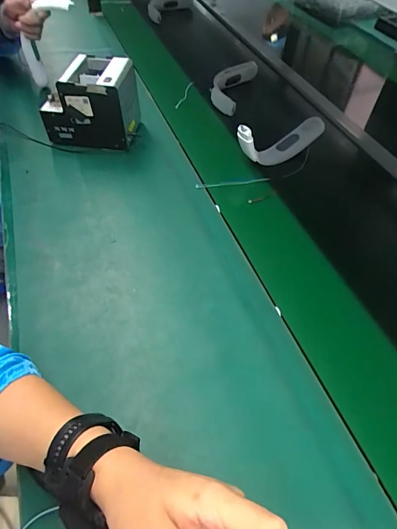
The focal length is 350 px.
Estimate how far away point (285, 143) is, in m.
0.738
